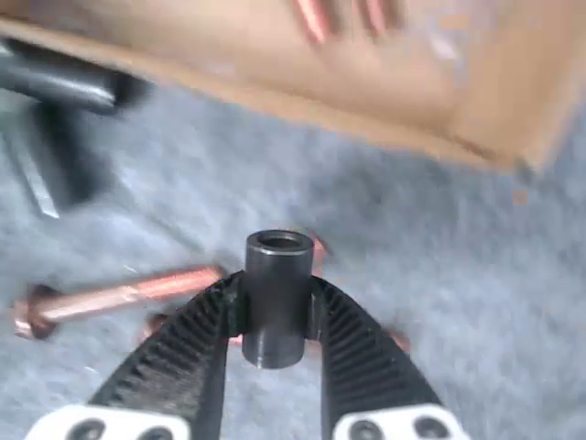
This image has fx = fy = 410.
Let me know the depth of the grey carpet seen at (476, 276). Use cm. Roughly 15.3 centimetres.
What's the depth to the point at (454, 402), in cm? Estimated at 16.8 centimetres.
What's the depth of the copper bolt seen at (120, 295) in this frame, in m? Close to 0.150 metres.
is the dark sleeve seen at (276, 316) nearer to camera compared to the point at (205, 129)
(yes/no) yes
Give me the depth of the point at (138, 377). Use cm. It's roughly 8.5 centimetres from the lens.
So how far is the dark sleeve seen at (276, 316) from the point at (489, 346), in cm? About 9.7 centimetres, straight-line.
